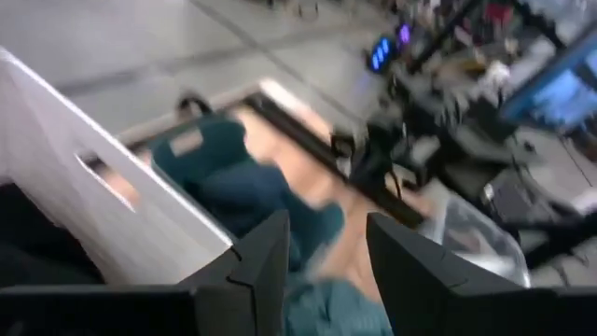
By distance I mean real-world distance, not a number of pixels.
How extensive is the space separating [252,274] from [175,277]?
270 millimetres

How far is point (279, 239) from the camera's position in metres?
0.083

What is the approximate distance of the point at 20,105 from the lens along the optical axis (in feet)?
0.911

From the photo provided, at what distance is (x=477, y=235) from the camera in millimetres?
618

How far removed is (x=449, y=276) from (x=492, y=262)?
2.065 ft

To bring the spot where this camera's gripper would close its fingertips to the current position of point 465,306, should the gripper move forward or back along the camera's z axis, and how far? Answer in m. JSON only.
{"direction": "back", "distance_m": 0.057}

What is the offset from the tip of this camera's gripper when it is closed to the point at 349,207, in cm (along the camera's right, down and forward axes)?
(10.2, 6.6, 59.3)

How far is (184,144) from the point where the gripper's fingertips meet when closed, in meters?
0.440

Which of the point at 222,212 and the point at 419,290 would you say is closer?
the point at 419,290

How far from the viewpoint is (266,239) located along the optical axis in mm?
81

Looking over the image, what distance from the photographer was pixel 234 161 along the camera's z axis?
0.535 metres

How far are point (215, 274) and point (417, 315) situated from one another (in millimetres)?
47

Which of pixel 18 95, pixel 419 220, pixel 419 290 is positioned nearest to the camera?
pixel 419 290

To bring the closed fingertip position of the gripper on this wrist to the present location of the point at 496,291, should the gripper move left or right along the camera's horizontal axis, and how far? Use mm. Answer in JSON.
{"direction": "right", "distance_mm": 22}

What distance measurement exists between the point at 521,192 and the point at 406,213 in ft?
1.435

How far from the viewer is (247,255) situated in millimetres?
71

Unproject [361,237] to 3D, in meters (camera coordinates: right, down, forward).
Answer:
(0.134, 0.148, 0.673)

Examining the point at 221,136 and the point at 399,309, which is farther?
the point at 221,136

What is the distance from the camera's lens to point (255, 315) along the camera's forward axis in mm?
62

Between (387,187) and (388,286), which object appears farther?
(387,187)

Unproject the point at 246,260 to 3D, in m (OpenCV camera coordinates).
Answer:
(-0.012, 0.020, 0.069)

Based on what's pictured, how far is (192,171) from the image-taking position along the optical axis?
0.479 meters

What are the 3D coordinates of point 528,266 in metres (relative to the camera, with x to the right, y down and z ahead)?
(0.478, 0.200, 0.629)

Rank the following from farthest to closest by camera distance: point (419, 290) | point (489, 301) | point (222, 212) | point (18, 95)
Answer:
point (222, 212), point (18, 95), point (419, 290), point (489, 301)

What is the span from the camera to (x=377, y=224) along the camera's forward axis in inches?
3.69

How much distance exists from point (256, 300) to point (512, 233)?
2.590 feet

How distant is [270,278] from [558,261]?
2.521 ft
